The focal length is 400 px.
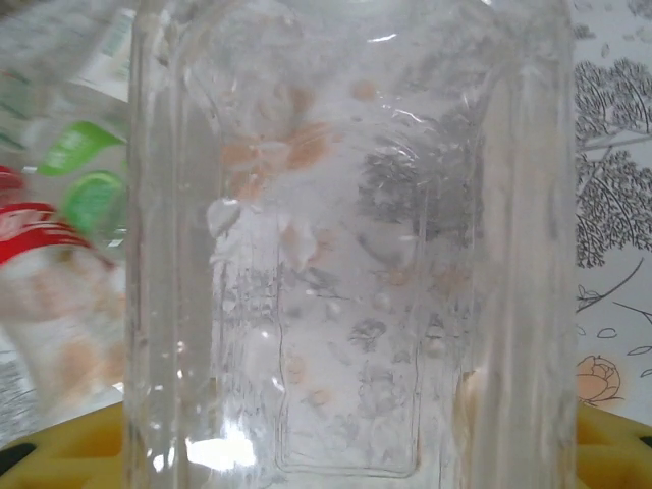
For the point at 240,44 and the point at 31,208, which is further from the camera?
the point at 240,44

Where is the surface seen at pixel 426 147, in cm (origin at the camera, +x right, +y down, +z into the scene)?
(5.3, -5.3, 21.8)

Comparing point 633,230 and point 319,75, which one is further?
point 319,75

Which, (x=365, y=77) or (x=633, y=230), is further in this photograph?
(x=365, y=77)

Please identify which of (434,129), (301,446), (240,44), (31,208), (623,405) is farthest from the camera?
(240,44)

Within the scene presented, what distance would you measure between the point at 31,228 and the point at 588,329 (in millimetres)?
292

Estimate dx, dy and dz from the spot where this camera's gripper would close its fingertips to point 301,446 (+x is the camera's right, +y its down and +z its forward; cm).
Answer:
(-1.5, 6.2, 9.7)

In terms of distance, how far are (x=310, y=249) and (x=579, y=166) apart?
0.452 ft

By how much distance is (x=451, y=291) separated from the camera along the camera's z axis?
19.4 cm

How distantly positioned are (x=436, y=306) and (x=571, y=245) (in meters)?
0.066

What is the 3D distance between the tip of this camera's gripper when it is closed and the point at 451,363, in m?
0.110

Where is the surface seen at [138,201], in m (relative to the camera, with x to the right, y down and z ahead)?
(-0.116, -0.026, 0.241)

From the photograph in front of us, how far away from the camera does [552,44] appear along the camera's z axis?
0.686 ft

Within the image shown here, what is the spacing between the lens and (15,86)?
1.055 feet

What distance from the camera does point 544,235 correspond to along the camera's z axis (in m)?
0.186

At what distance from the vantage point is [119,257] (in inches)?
8.76

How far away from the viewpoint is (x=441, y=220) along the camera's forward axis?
0.203m

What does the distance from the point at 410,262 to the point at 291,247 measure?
6.5 centimetres

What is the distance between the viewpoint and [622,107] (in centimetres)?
18.7

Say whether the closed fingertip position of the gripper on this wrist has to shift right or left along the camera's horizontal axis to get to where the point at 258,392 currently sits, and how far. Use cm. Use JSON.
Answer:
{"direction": "left", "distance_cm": 3.8}

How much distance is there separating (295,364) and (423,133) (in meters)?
0.142

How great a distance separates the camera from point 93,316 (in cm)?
26.1

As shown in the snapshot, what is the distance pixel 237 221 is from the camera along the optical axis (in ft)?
0.771

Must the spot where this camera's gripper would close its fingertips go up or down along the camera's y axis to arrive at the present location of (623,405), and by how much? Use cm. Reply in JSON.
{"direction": "down", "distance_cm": 2.7}

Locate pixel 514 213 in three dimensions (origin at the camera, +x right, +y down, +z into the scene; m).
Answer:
(0.091, -0.015, 0.194)

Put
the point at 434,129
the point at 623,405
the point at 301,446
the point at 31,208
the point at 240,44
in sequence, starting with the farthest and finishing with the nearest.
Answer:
the point at 240,44
the point at 31,208
the point at 434,129
the point at 301,446
the point at 623,405

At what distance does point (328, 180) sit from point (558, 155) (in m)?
0.118
